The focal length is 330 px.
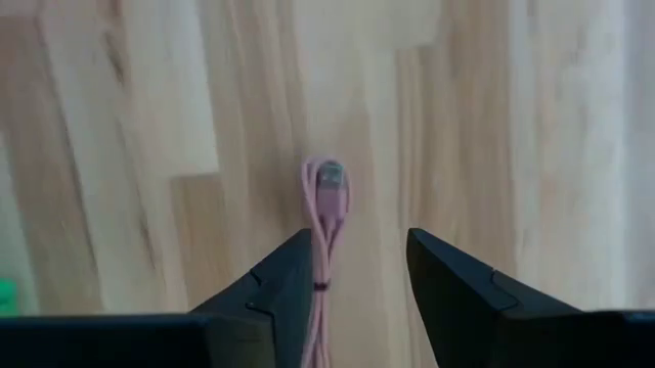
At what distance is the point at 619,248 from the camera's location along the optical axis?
7.35 inches

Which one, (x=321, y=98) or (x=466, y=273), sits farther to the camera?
(x=321, y=98)

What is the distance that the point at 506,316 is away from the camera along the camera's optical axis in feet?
0.18

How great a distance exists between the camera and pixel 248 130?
18.5cm

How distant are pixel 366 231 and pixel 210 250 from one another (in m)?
0.09

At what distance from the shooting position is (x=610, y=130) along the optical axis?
17.6cm

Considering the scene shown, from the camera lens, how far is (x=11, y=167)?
195 mm

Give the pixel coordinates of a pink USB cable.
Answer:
[326,235]

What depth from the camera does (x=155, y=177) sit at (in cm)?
19.2

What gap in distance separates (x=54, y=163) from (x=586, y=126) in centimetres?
30.1

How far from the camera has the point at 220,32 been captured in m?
0.18

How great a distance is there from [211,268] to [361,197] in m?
0.10

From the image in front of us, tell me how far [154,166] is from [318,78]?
107mm

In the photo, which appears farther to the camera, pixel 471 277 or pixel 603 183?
pixel 603 183

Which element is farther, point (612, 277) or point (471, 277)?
point (612, 277)

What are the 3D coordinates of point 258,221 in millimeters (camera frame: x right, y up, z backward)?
(-43, -21, -194)

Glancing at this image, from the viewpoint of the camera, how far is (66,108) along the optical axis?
7.37 inches

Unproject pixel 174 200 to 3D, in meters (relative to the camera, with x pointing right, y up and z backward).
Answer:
(-0.093, -0.009, -0.194)
